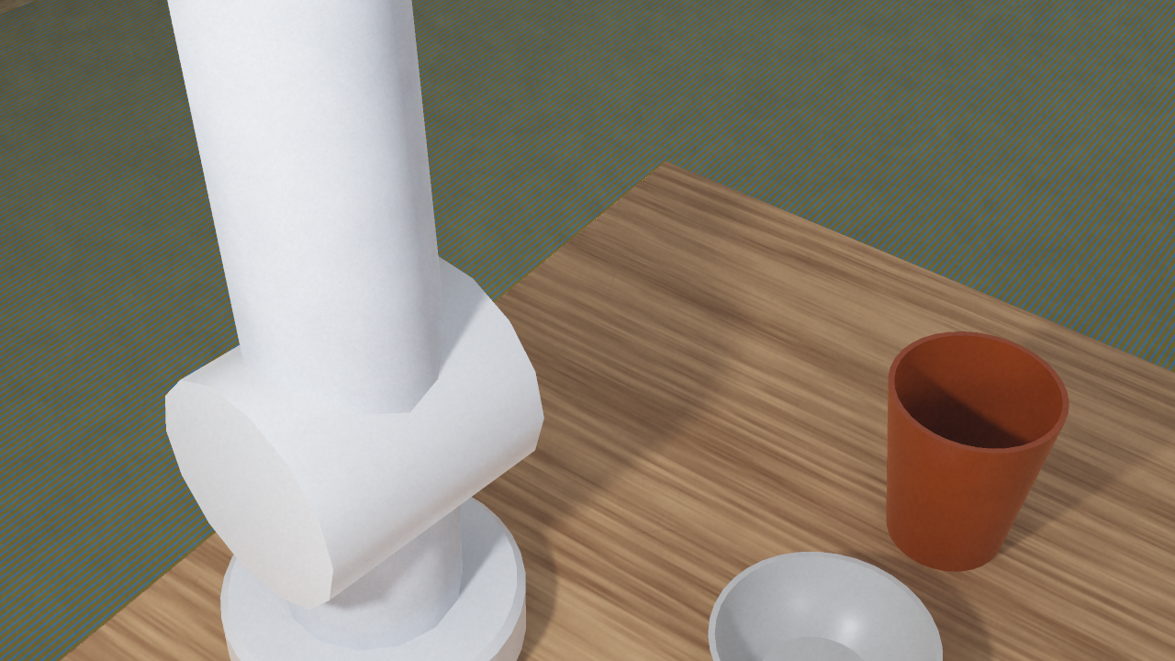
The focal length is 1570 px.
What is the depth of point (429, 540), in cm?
67.1
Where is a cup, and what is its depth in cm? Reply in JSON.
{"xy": [975, 407], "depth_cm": 79.5}
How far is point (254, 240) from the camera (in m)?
0.561
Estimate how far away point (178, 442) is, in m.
0.656
